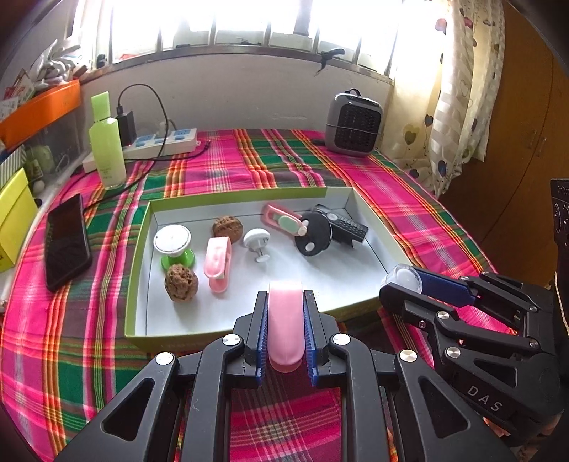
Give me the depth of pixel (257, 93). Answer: Around 48.1 cm
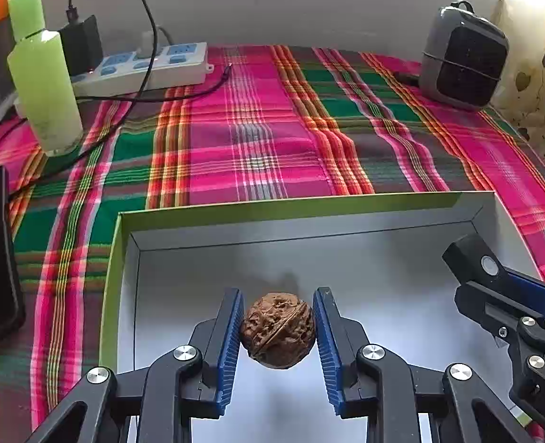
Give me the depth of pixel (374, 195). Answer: Around 15.1 cm
